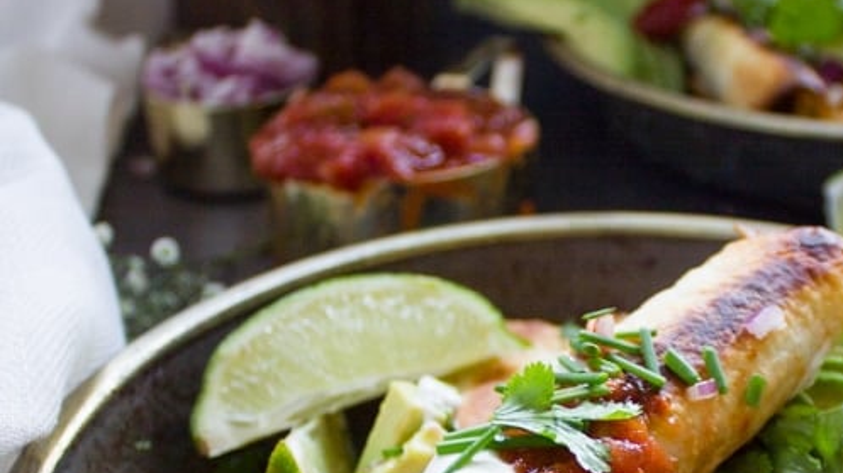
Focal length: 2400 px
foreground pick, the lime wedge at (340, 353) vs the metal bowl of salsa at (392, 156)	the lime wedge
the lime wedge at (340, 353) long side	3 inches
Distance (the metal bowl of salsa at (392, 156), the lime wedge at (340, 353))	5 inches
